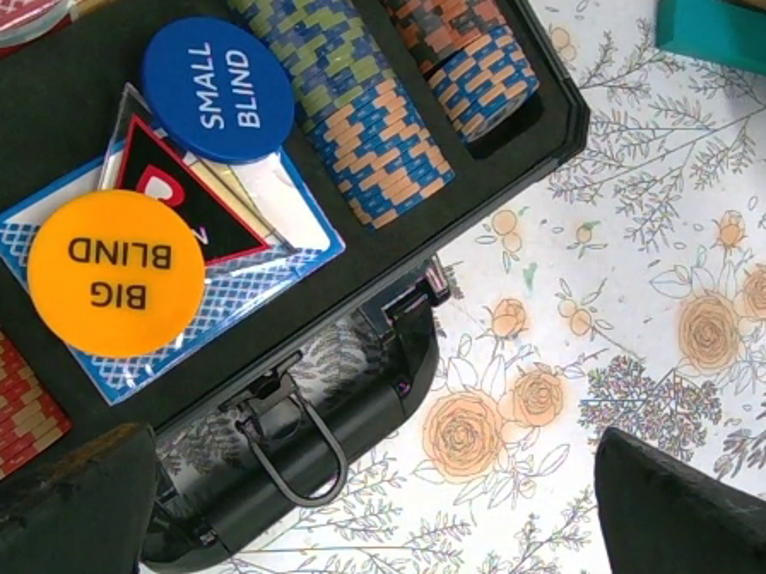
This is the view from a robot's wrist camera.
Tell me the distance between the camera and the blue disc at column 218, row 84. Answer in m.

0.225 meters.

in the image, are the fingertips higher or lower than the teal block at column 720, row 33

Lower.

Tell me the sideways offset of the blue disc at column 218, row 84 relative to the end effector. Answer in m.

0.048 meters left.

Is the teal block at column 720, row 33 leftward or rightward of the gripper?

Right.

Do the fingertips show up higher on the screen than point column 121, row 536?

Yes.

